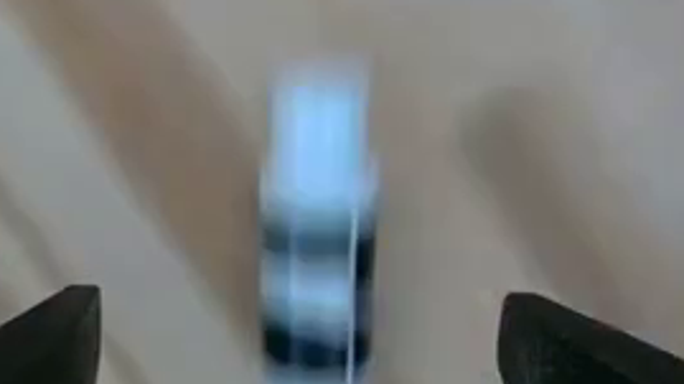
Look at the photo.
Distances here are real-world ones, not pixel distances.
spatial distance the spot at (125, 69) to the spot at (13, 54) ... 36mm
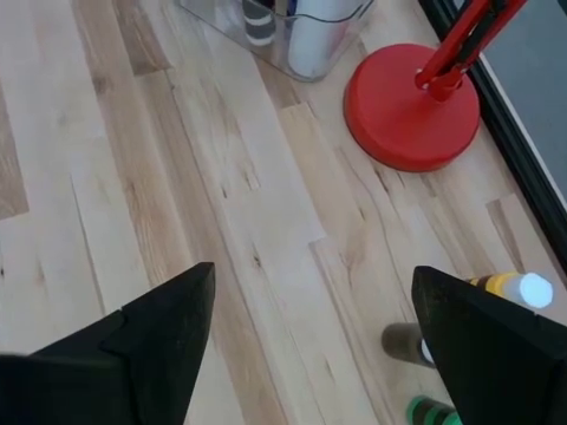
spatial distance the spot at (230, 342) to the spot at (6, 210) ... 247mm
